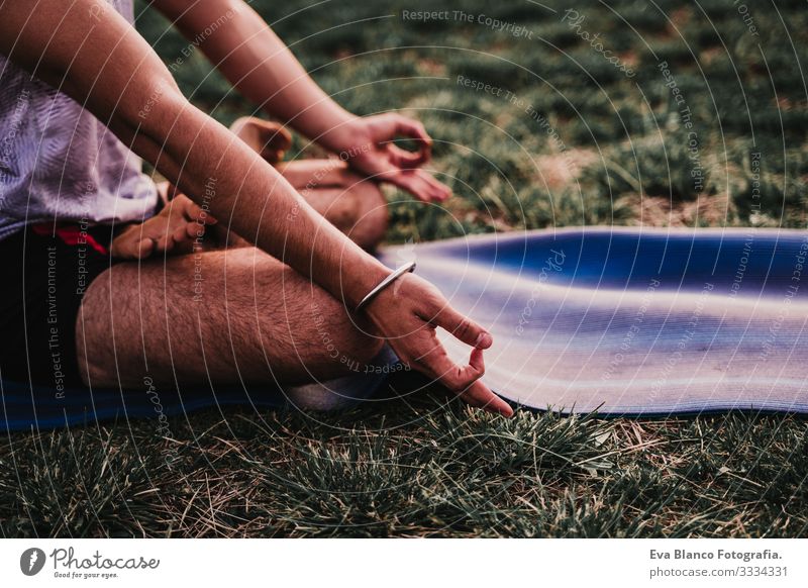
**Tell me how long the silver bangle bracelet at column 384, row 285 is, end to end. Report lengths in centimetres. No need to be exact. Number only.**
7

